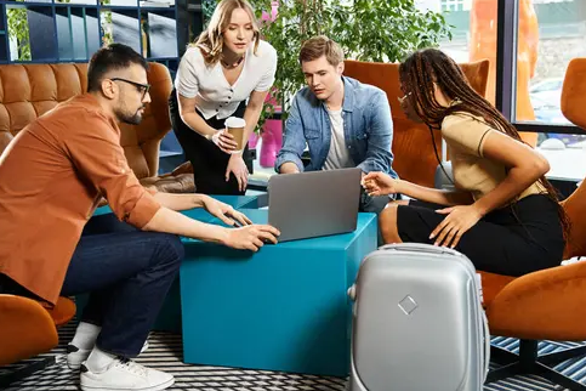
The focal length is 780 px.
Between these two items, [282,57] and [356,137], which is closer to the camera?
[356,137]

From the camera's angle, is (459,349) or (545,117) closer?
(459,349)

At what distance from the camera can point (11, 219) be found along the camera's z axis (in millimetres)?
2195

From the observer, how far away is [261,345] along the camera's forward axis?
257 centimetres

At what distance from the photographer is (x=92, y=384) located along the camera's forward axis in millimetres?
2500

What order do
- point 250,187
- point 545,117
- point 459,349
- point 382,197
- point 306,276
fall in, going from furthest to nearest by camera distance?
point 250,187, point 545,117, point 382,197, point 306,276, point 459,349

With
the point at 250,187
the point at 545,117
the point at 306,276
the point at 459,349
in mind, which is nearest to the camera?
the point at 459,349

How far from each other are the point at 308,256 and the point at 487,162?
24.7 inches

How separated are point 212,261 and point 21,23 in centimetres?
319

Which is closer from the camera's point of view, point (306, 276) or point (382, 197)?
point (306, 276)

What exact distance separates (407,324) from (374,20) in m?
2.76

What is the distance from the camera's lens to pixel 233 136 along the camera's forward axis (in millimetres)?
2973

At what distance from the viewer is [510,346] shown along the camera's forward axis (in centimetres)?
279

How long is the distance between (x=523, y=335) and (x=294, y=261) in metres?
0.73

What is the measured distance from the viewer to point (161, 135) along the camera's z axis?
4.15m

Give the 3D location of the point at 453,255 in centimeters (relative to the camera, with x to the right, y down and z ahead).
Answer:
(42, 16, 202)

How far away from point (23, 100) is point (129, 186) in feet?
5.40

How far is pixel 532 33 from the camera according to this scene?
14.5 ft

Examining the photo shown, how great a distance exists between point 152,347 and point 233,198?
66 centimetres

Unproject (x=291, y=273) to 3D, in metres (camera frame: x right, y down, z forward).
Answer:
(0.00, 0.25, 2.46)

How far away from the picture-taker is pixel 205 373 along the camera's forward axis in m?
2.61

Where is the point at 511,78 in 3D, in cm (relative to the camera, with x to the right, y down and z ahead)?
(125, -67, 441)

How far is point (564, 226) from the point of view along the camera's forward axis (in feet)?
8.03
